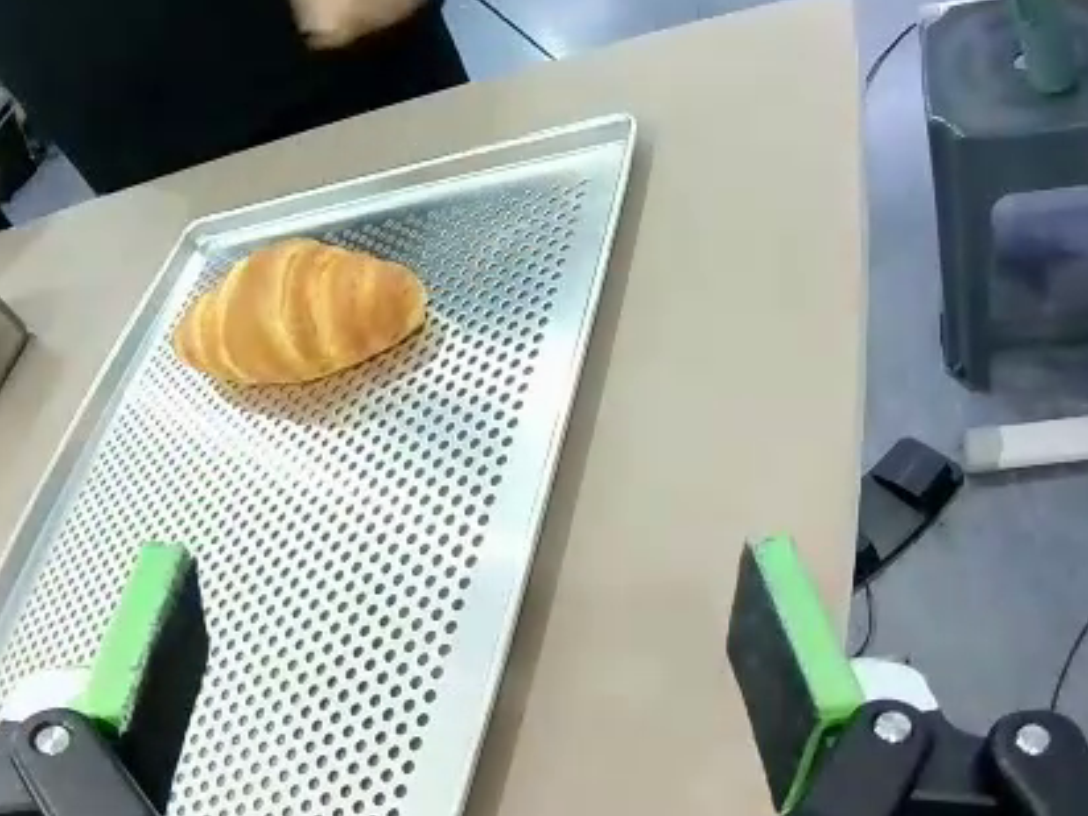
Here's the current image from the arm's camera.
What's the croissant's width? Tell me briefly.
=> The breadth of the croissant is about 7 cm.
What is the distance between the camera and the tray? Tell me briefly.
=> Measured from the camera, the tray is 33 cm away.
